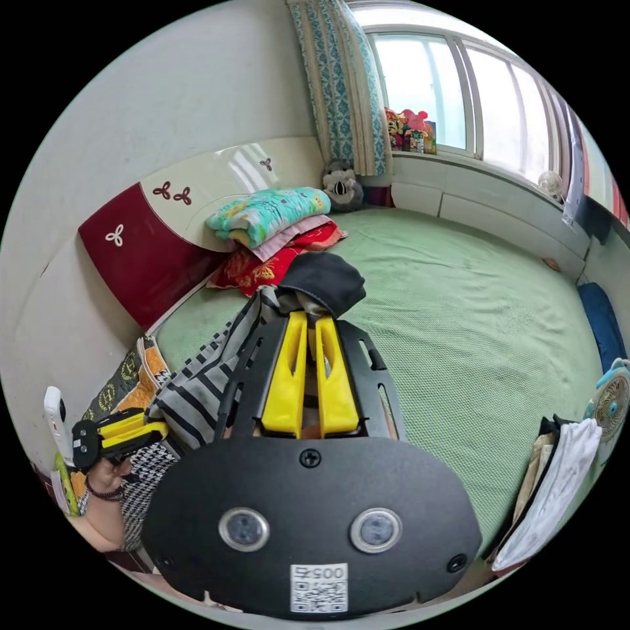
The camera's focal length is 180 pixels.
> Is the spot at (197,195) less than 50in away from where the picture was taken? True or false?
true
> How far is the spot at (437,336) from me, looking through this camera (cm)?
Depth: 52.3cm.
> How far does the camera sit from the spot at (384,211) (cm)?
Roughly 130.5cm from the viewpoint.
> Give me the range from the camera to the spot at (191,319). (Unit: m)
Its depth is about 0.750m.
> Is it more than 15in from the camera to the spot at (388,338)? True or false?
true
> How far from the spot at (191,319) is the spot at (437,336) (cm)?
About 101.7cm apart.
